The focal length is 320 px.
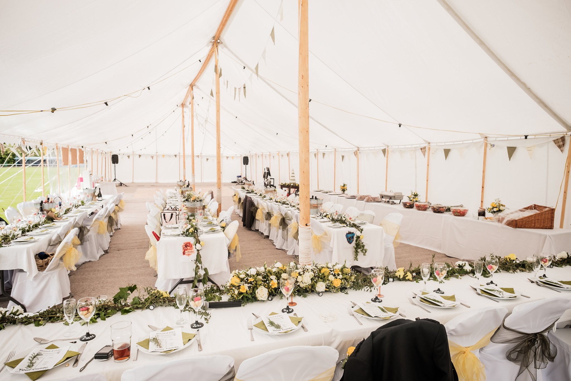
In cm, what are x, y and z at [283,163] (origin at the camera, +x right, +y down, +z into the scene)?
(-8, -133, 1566)

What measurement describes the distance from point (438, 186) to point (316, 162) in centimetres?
582

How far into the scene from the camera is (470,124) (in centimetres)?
520

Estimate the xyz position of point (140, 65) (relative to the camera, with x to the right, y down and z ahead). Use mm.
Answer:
(-2166, -1861, 4734)

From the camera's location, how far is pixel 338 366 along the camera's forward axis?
1793 millimetres

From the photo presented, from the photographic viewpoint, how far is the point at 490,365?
210 cm

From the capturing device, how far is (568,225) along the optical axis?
4.82 m

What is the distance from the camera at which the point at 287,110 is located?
7.76 meters

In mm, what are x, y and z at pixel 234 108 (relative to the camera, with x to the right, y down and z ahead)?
(-1657, -2663, 10289)

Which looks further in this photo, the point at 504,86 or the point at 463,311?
the point at 504,86

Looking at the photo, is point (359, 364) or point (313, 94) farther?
point (313, 94)

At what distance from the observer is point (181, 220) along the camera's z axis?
477 cm

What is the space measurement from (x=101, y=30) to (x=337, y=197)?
7.30 meters

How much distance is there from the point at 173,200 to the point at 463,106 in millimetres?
7017

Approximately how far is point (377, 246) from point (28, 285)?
4.37 metres

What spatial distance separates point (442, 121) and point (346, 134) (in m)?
2.98

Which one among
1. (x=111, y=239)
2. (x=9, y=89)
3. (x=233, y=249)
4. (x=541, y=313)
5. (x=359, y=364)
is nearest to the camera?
(x=359, y=364)

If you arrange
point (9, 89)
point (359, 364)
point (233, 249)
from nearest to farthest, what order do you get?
1. point (359, 364)
2. point (9, 89)
3. point (233, 249)

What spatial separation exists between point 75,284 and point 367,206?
6088 mm

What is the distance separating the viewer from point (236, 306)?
212 cm

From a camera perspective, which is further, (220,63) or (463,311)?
(220,63)

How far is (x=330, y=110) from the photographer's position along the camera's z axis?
662 cm

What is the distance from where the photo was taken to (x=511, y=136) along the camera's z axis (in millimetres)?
5332
